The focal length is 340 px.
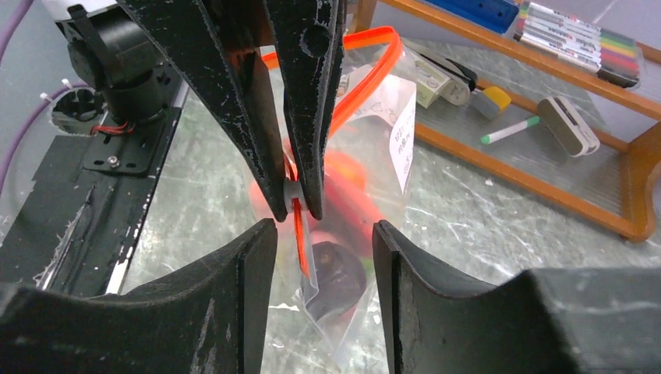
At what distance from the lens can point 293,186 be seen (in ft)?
0.468

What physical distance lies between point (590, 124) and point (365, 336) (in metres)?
0.558

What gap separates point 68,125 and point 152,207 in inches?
6.29

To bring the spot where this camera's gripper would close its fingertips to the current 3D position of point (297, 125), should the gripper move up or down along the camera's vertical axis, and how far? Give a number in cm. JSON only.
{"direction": "up", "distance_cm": 3.9}

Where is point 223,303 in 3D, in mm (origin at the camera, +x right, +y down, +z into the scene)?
(-27, 28, 81)

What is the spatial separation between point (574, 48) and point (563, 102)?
0.165 meters

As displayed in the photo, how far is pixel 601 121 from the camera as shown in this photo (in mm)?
601

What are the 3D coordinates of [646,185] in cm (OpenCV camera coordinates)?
(43.4, 0.0, 46.9)

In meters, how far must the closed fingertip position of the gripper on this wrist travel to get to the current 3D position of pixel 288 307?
0.225

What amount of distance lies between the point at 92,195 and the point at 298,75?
0.374m

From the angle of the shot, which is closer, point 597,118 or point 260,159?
point 260,159

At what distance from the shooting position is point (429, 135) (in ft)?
1.564

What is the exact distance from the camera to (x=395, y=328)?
0.290 feet

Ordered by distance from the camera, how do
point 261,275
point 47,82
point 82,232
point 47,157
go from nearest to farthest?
point 261,275
point 82,232
point 47,157
point 47,82

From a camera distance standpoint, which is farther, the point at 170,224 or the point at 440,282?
the point at 170,224

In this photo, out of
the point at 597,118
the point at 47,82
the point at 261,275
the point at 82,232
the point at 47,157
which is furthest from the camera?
the point at 597,118

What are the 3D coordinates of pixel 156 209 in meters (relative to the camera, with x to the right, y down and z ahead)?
(-0.202, 0.027, 0.377)

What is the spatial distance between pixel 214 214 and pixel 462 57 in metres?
0.533

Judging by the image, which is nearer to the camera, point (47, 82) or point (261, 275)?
point (261, 275)

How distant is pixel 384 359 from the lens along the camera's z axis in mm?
331

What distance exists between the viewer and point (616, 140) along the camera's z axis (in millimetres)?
541

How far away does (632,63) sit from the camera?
1.260ft

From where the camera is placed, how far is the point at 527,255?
423mm

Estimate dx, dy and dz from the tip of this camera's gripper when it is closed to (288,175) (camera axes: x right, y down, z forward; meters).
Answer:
(-0.016, -0.023, 0.002)

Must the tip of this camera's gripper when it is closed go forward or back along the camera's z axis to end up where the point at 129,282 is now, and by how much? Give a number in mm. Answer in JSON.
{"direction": "forward", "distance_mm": 182}

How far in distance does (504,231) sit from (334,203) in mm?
325

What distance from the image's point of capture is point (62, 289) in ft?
1.042
